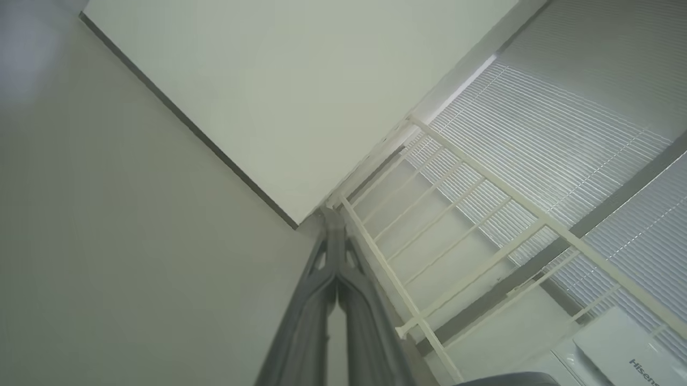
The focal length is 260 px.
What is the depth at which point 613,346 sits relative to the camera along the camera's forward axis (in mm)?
382

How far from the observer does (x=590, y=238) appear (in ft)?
3.604

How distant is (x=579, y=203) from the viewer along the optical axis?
116.2 cm

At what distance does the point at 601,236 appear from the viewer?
3.546 feet

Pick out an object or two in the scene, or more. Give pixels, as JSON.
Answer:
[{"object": "white railing", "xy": [542, 219]}]

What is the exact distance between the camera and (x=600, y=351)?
386mm
